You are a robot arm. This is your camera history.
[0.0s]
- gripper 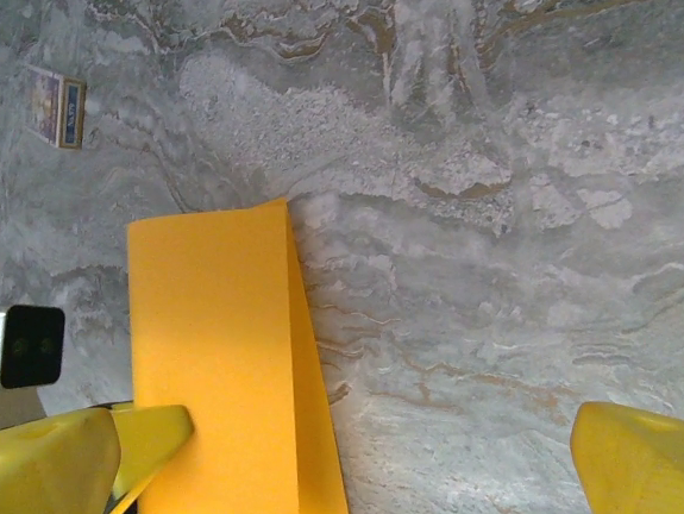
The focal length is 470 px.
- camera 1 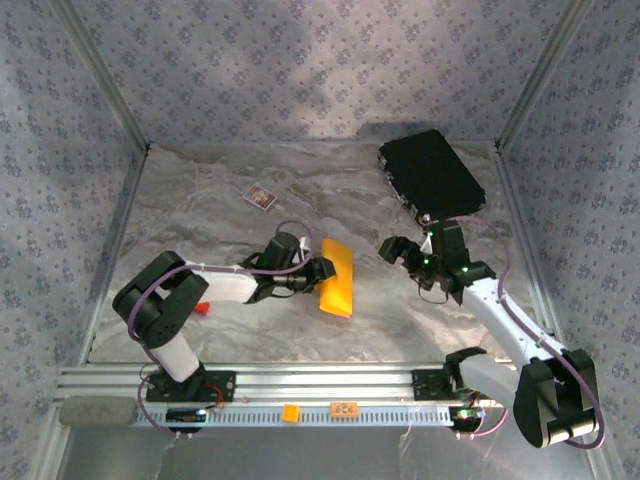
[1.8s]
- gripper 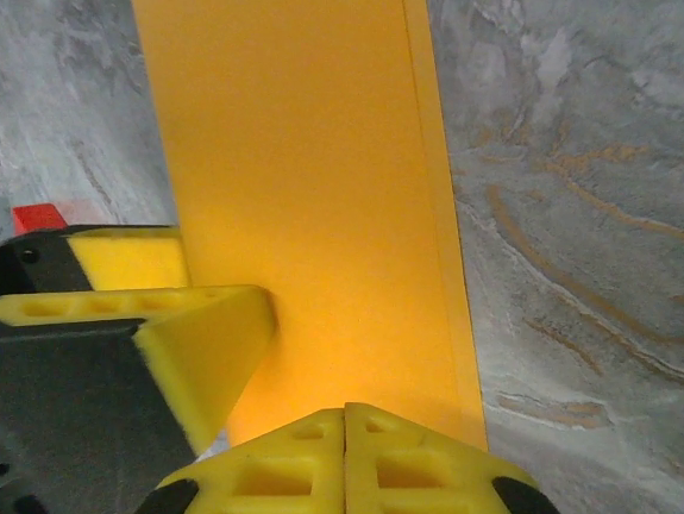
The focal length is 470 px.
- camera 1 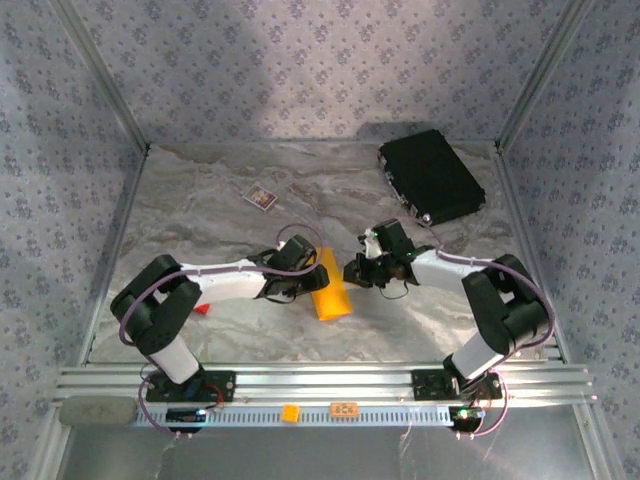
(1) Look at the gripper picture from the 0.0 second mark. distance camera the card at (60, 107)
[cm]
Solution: It's about 38cm away.
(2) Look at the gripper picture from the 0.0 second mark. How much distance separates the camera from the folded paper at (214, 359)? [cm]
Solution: I'd say 22cm.
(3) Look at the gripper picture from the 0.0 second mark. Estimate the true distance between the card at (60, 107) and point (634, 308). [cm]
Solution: The distance is about 43cm.
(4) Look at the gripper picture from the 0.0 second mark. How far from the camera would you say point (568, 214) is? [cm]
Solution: 16cm from the camera.
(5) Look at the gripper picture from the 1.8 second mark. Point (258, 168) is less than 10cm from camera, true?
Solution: no
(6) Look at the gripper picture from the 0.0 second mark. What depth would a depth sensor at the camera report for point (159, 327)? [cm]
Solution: 23cm, roughly.
